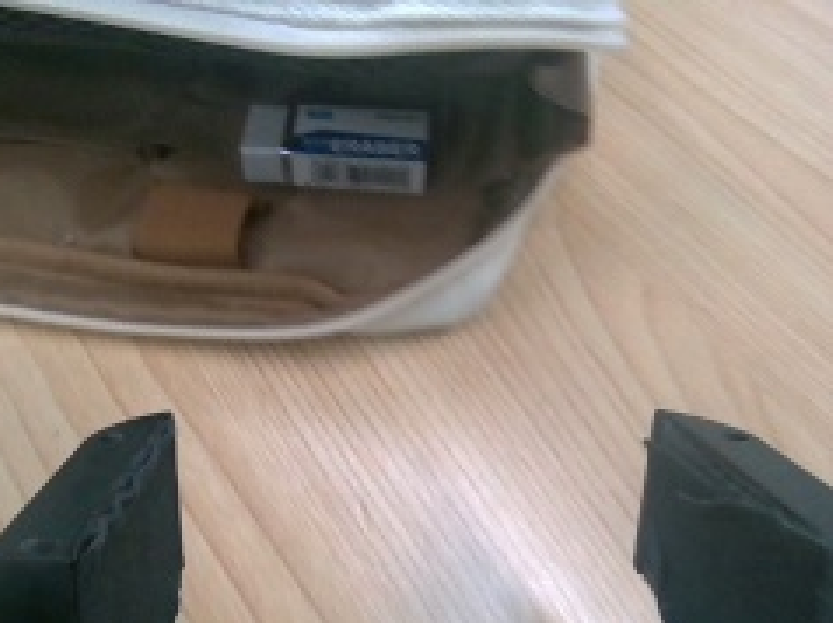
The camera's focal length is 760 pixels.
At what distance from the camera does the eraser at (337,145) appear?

approximately 17.5 cm

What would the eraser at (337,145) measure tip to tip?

approximately 4.4 cm

